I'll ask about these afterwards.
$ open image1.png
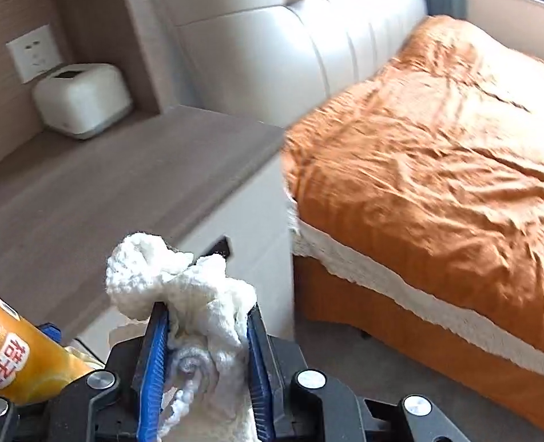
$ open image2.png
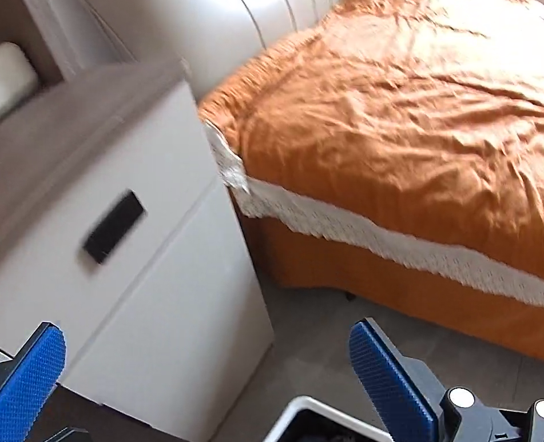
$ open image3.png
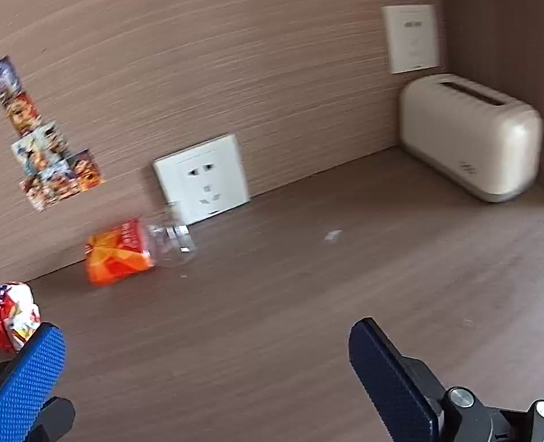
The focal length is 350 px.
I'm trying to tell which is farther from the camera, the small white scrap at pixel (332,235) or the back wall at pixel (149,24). The small white scrap.
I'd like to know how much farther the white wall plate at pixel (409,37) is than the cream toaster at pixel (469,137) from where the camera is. 5.1 cm.
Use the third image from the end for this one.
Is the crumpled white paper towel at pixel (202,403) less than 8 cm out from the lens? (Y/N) N.
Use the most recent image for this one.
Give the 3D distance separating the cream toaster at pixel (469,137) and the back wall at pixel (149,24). 33.2 cm.
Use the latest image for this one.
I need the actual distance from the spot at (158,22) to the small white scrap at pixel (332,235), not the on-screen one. 25.8 cm.
